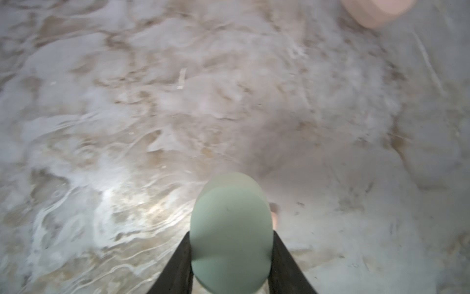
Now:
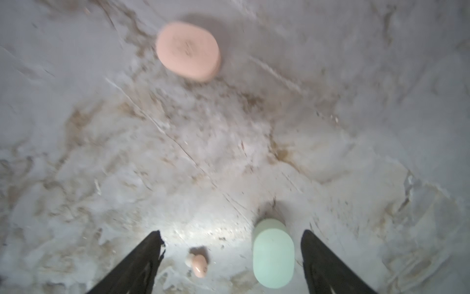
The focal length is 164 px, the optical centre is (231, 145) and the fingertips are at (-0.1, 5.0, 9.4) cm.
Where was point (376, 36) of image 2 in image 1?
out of view
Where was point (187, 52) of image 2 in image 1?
out of view
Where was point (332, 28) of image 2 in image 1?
out of view
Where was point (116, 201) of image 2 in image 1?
[197, 107]
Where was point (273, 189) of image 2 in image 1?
[374, 174]
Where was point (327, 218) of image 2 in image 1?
[409, 225]
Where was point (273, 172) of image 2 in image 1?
[382, 156]
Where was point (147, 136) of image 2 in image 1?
[272, 51]
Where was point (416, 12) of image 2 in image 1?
out of view
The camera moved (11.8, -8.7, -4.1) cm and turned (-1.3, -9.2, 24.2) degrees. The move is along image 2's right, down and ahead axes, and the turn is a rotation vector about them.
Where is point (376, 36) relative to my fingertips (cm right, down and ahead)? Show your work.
Match in image 1: out of view, so can't triangulate
Estimated depth ≈ 15.7 cm
Right of the camera ≈ 13.9 cm
Down from the camera ≈ -9.8 cm
Offset = (right, down, depth) − fingertips = (13.9, -9.8, 15.7) − (-0.1, 5.0, 9.4) = (14.0, -14.8, 6.3) cm
Would closing now pinch that exact spot? no
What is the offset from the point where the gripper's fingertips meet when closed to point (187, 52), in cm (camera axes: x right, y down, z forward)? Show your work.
Match in image 1: out of view, so can't triangulate
Estimated depth ≈ 14.7 cm
Right of the camera ≈ -4.0 cm
Down from the camera ≈ -7.8 cm
Offset = (right, down, depth) − fingertips = (-4.0, -7.8, 14.7) − (-0.1, 5.0, 9.4) = (-3.9, -12.8, 5.3) cm
Would closing now pinch that exact spot? no
